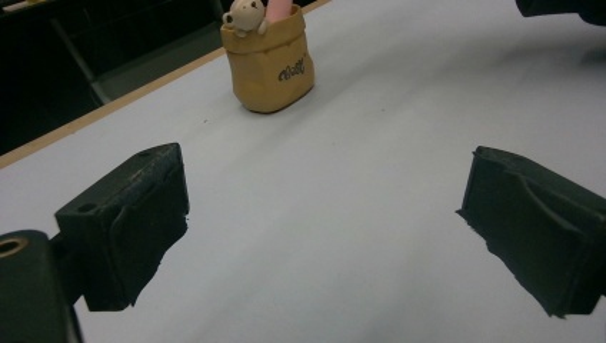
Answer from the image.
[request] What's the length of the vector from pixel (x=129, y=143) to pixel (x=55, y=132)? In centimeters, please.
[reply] 19.4 centimeters
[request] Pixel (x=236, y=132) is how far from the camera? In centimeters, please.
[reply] 28.9 centimeters
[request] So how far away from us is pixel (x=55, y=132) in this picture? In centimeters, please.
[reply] 41.9 centimeters
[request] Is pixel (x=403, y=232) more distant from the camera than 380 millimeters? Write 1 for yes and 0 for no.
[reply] 0
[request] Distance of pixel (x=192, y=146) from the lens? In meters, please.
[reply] 0.285 meters
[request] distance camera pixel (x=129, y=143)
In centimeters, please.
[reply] 31.5 centimeters
